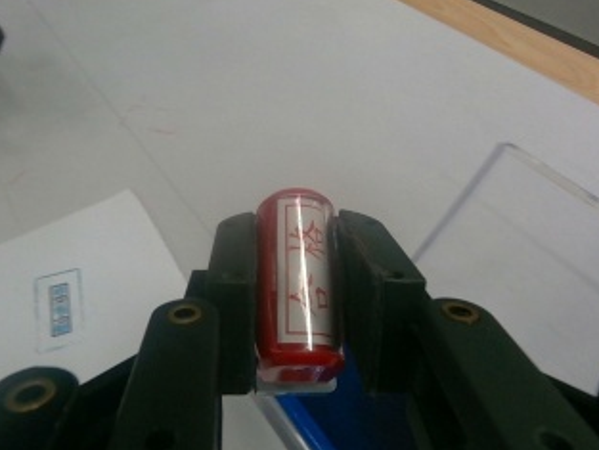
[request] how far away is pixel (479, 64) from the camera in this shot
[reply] Estimated at 36.1 cm.
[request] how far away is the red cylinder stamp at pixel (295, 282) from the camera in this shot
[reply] Estimated at 9.2 cm.
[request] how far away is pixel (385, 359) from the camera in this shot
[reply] Estimated at 7.8 cm.
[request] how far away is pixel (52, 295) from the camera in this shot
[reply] Estimated at 21.0 cm.
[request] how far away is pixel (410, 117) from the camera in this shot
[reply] Estimated at 31.4 cm.
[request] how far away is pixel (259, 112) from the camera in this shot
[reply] Estimated at 30.9 cm.
